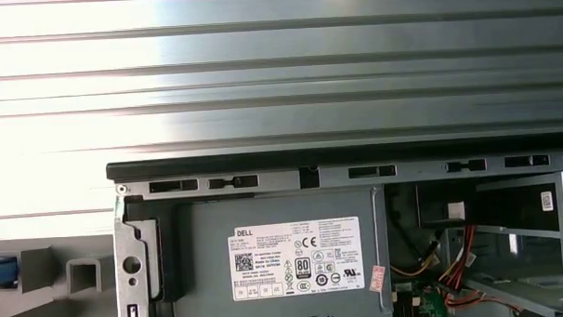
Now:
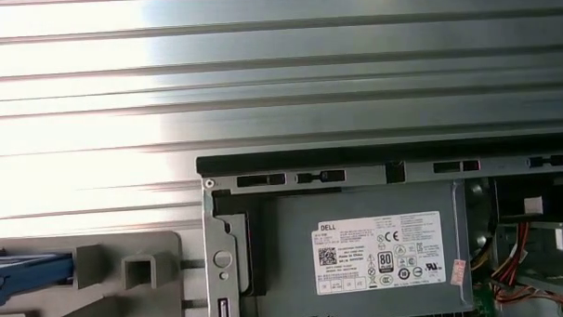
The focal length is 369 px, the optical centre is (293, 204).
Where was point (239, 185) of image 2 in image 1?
[151, 191]
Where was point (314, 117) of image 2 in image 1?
[266, 120]
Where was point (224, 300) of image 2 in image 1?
[133, 306]
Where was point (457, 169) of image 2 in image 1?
[373, 174]
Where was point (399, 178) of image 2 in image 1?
[313, 183]
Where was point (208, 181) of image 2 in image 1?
[120, 187]
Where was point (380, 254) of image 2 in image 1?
[297, 260]
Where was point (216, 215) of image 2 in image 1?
[126, 221]
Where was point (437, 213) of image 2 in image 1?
[355, 218]
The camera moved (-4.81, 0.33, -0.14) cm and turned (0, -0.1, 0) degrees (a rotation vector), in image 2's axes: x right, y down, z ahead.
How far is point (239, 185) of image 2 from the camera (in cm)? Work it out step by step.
Match in image 1: (151, 191)
Lens distortion: small
With the camera's turn undone = (151, 191) rotated by (0, 0.1, 0) degrees = (152, 191)
Shift in x = 152 - 239 = -87 px
Pixels from centre = 152 - 293 = -141 px
Depth = (focal length * move right - pixels from centre * move ahead) / shift = (369 * (-4.81) - (-141) * (-0.14)) / (-87) = (-1774.89 - 19.74) / (-87) = -1794.63 / (-87) = 20.6 cm
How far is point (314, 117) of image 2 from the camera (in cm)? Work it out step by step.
Match in image 1: (266, 120)
Lens distortion: small
With the camera's turn undone = (266, 120) rotated by (0, 0.1, 0) degrees = (267, 120)
Shift in x = 267 - 314 = -47 px
Pixels from centre = 267 - 293 = -26 px
Depth = (focal length * move right - pixels from centre * move ahead) / shift = (369 * (-4.81) - (-26) * (-0.14)) / (-47) = (-1774.89 - 3.64) / (-47) = -1778.53 / (-47) = 37.8 cm
